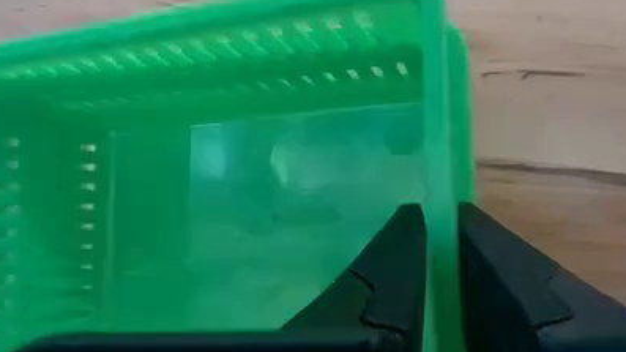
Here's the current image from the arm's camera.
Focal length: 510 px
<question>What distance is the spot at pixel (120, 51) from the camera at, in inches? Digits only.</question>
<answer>6</answer>
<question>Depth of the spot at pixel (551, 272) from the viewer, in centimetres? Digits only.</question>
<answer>7</answer>
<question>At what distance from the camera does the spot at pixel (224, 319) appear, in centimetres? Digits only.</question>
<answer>19</answer>
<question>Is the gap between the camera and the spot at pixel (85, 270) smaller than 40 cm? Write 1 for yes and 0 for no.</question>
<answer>1</answer>
